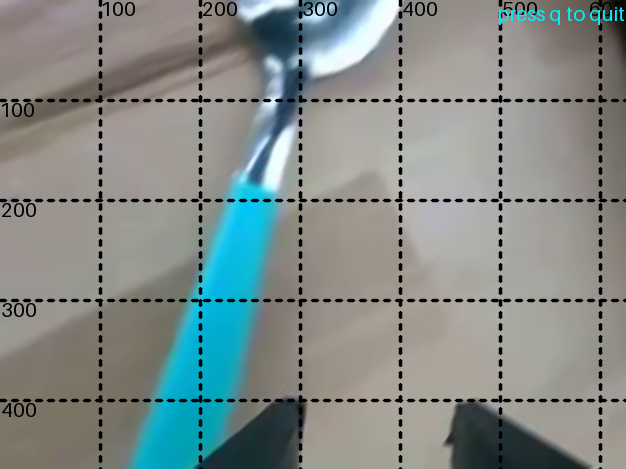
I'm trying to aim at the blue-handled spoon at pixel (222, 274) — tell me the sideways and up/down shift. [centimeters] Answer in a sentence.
The sideways and vertical offset from the gripper's axis to the blue-handled spoon at pixel (222, 274) is 3.4 centimeters left and 1.9 centimeters up.
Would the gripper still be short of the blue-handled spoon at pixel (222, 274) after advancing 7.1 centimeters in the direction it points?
No.
